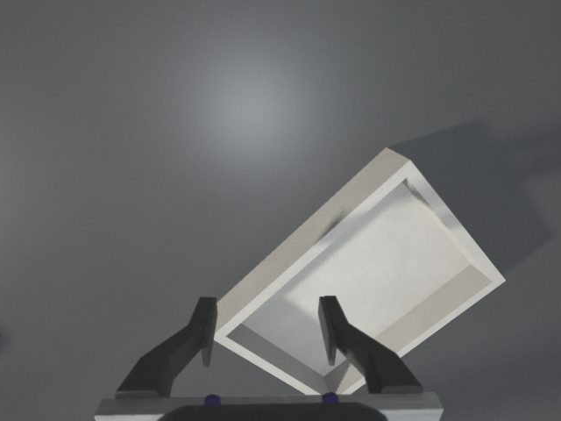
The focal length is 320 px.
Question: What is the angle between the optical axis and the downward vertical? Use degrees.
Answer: 26

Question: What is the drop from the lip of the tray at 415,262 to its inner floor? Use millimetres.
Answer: 19

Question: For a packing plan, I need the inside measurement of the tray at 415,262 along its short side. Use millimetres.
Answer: 100

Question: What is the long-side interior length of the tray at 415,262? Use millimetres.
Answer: 134

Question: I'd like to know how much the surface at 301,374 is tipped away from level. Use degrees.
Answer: 90

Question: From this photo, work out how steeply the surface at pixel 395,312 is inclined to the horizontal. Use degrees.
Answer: 0

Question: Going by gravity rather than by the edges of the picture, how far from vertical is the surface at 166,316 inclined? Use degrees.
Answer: 90

